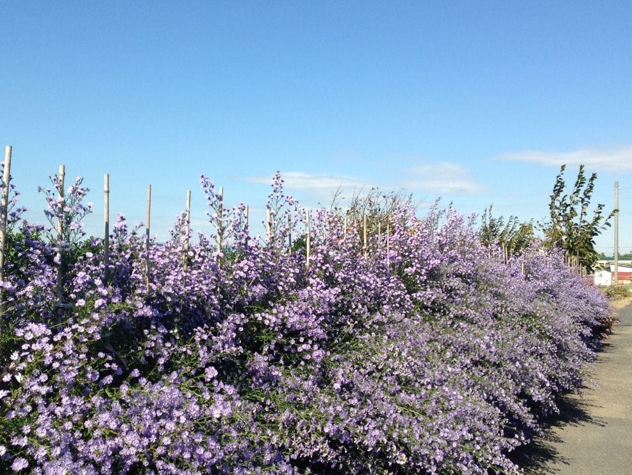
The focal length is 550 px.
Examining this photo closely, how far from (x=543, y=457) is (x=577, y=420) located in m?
1.71

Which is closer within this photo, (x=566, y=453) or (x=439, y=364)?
(x=439, y=364)

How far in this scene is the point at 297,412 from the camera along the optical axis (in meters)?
3.17

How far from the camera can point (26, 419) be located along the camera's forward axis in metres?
2.32

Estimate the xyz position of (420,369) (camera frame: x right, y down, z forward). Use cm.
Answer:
(82, 105, 436)

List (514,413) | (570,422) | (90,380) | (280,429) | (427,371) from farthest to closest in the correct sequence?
(570,422) > (514,413) > (427,371) > (280,429) > (90,380)

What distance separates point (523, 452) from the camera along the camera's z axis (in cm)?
596

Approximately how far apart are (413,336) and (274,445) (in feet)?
7.47

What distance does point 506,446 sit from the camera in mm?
4253

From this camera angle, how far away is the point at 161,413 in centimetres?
249

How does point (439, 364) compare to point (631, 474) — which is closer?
point (439, 364)

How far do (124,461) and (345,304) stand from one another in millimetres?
2965

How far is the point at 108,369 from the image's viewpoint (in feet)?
9.75

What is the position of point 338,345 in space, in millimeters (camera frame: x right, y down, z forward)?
(183, 873, 4429)

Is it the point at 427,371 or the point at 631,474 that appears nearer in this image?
the point at 427,371

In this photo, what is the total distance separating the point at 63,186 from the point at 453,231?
24.7 feet

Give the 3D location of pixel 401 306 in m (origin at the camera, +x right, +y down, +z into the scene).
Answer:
(0.94, 0.76, 6.07)

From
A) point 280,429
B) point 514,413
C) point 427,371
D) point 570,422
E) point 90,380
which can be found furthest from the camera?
point 570,422

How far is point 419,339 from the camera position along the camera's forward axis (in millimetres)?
4866

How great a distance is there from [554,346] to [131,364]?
6.08m

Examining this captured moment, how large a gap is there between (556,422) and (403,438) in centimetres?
469

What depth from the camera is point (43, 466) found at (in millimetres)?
2251

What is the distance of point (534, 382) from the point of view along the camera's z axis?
5985 millimetres
